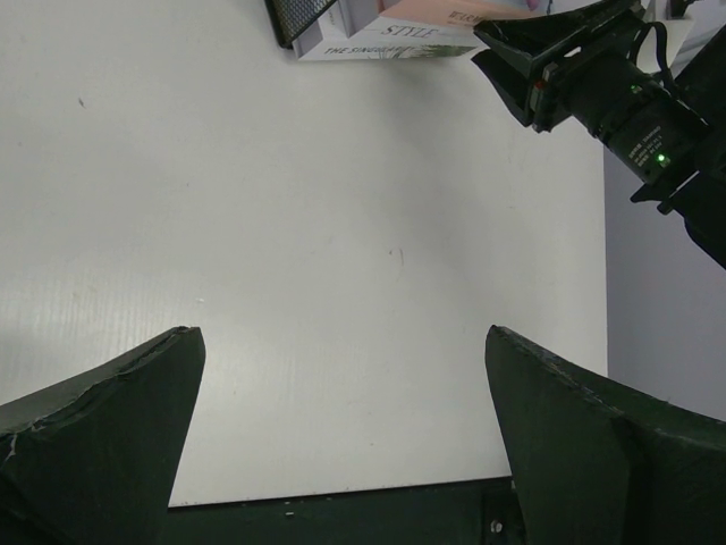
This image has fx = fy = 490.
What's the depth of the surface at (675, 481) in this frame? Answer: I'd estimate 63 millimeters.
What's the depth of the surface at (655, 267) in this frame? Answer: I'd estimate 839 millimeters.
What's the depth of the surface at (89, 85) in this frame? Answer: I'd estimate 335 millimeters.
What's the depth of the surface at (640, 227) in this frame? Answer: I'd estimate 866 millimeters.
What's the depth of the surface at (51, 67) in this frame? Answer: I'd estimate 320 millimeters.
